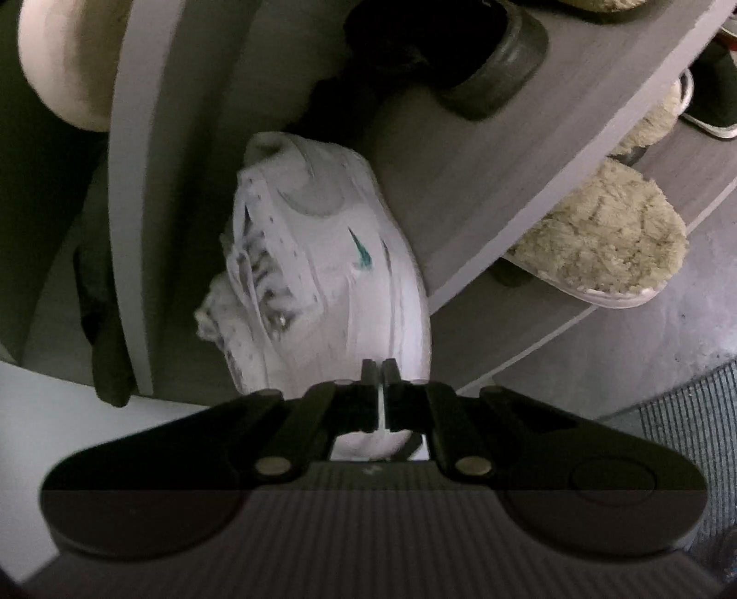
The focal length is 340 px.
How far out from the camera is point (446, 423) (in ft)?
0.253

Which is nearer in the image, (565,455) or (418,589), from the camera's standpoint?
(418,589)

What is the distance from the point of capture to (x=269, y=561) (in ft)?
0.125

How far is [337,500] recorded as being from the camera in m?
0.052

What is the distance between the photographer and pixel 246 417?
0.251ft

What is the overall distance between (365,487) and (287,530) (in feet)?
0.056

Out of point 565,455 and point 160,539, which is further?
point 565,455

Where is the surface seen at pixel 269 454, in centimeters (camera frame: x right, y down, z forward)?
(-2.2, 3.0, 6.4)

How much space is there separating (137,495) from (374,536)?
0.044 m

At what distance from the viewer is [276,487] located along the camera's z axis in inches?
2.17

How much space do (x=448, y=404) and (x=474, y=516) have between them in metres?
0.040

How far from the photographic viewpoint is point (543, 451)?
0.061 metres

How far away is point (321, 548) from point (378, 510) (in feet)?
0.039

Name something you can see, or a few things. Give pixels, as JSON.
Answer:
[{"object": "dark shoe", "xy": [488, 60]}, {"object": "fluffy cream slipper", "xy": [594, 243]}, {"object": "striped rug", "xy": [691, 414]}]

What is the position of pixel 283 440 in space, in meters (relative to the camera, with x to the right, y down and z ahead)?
(-0.020, 0.029, 0.069)

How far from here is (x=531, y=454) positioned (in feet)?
0.200

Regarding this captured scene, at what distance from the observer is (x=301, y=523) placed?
46mm

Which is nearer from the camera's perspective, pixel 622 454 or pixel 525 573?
pixel 525 573
